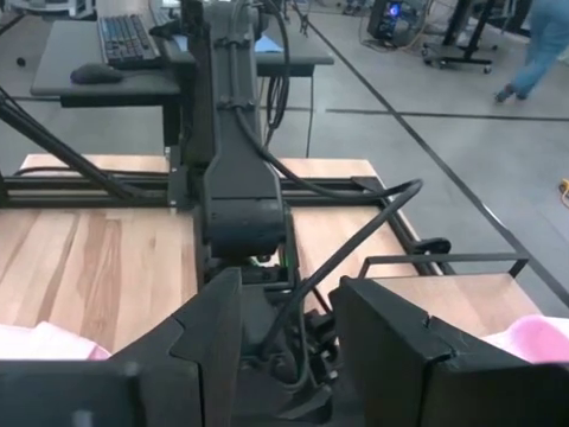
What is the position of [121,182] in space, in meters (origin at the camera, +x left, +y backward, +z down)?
(0.301, -0.684, -0.058)

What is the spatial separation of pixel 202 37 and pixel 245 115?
0.09 metres

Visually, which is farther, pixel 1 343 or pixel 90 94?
pixel 90 94

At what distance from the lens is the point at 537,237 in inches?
90.35

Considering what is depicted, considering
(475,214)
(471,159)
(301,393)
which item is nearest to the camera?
(301,393)

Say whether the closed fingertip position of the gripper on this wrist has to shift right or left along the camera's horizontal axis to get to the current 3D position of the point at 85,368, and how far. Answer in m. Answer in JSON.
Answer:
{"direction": "left", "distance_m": 0.019}

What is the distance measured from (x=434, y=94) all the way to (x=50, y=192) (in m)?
3.92

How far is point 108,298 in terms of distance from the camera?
1.757ft

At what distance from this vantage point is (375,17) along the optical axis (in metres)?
5.12

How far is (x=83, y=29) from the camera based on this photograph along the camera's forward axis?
1.25 metres

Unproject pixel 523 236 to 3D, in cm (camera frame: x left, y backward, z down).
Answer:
(-134.0, -227.5, 13.1)

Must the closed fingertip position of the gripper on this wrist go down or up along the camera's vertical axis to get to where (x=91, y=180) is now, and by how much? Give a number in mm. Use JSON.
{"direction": "up", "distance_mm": 78}

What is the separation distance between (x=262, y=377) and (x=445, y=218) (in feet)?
7.40

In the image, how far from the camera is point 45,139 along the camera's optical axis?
589 mm

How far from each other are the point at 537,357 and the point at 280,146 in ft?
7.91

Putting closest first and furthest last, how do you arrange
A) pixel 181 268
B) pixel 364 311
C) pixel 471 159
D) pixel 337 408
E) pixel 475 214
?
pixel 364 311, pixel 337 408, pixel 181 268, pixel 475 214, pixel 471 159

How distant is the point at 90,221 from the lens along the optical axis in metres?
0.65

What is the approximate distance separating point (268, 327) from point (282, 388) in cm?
4.9

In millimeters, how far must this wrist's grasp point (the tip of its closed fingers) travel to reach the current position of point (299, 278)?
202

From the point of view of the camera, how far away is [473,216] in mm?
2369

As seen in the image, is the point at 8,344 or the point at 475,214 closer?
the point at 8,344

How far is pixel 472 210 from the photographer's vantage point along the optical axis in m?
2.42

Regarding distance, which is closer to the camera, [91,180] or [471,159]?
[91,180]

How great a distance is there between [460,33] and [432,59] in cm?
89.3

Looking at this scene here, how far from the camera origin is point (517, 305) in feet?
1.50

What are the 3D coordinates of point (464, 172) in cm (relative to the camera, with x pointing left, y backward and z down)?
(-123.7, -277.6, -28.4)

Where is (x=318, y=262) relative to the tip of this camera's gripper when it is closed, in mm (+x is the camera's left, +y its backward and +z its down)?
(-55, -556, 65)
